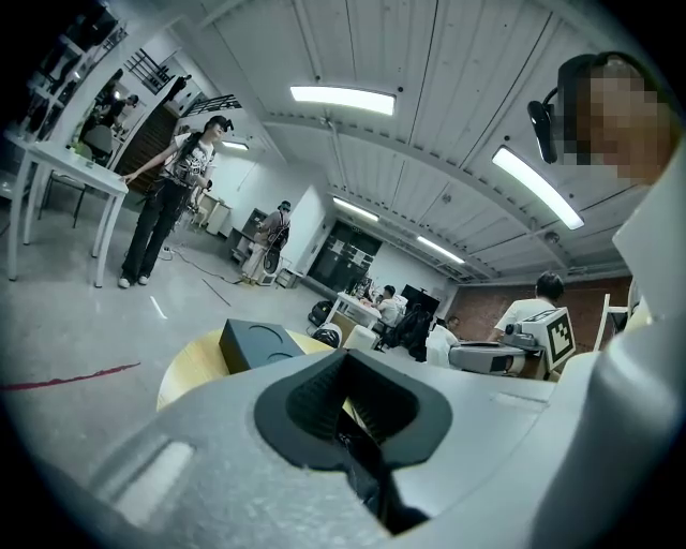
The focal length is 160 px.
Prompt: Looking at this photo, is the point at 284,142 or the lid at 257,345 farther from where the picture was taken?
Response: That would be the point at 284,142.

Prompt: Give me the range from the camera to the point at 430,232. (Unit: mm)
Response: Depth: 3659 millimeters.

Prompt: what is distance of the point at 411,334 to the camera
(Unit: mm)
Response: It's roughly 2463 millimeters from the lens.

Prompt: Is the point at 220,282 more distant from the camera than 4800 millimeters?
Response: Nope

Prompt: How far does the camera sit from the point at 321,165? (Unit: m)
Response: Approximately 3.358 meters.

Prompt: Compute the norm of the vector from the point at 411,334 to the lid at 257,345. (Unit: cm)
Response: Close to 267.4 centimeters.

